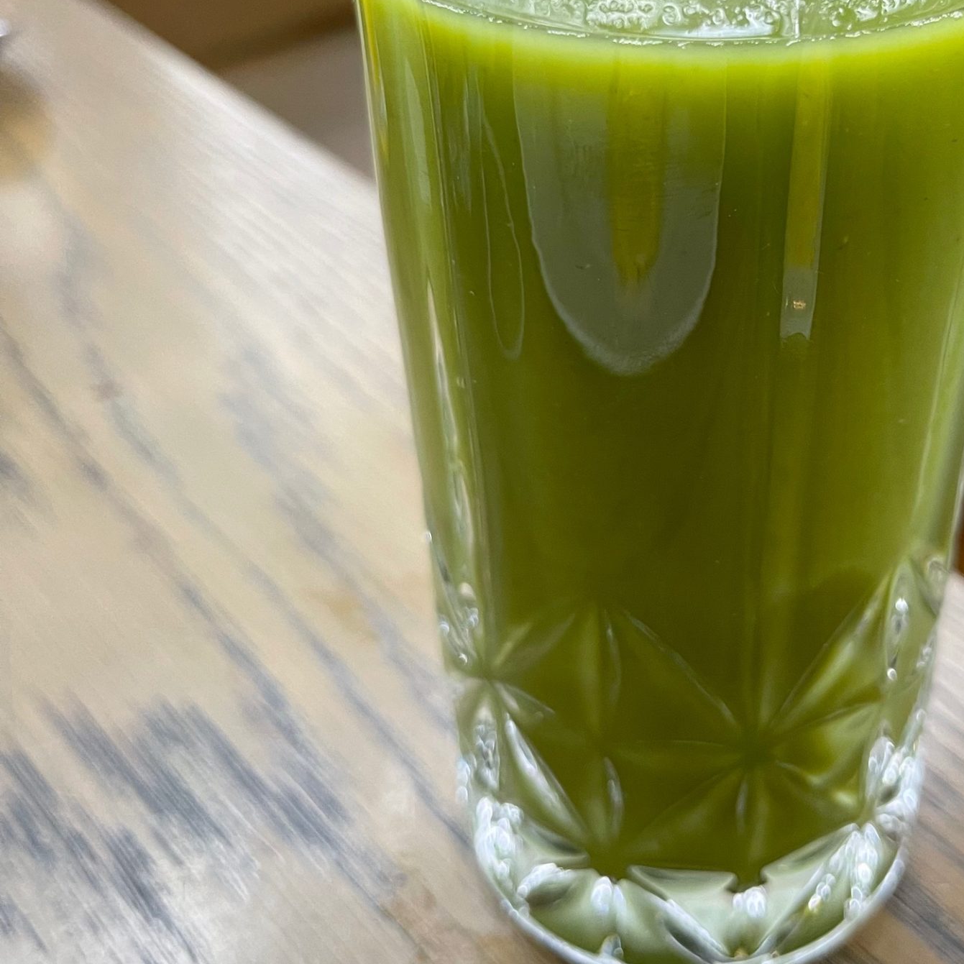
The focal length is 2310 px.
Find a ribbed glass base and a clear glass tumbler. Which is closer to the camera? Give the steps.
Ribbed glass base: at (696, 900), depth ≈ 28.4 cm
Clear glass tumbler: at (701, 256), depth ≈ 24.7 cm
Comparison: 24.7 < 28.4
Closer to the camera: clear glass tumbler
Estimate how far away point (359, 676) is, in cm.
32.2
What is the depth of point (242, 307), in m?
0.403
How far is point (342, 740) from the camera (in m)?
0.312
